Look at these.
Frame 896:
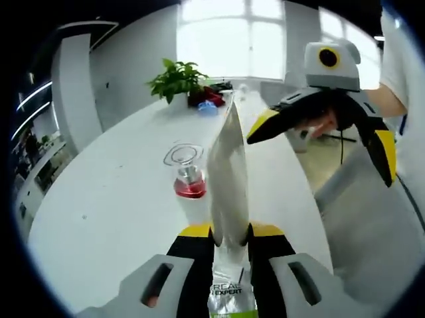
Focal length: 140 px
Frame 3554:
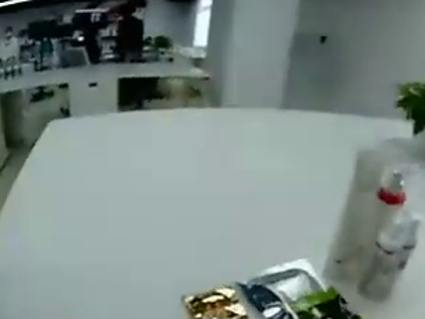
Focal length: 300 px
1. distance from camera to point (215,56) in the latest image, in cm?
around 293 centimeters
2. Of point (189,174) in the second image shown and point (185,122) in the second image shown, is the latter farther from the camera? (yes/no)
yes
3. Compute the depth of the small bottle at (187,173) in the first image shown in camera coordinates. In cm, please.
around 14 centimeters
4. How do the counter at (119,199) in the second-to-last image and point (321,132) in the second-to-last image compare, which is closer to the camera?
point (321,132) in the second-to-last image
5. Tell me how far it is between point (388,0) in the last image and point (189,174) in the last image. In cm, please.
around 283 centimeters
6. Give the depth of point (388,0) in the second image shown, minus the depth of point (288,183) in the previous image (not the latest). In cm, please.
187 centimeters
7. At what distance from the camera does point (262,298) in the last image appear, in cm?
around 32 centimeters
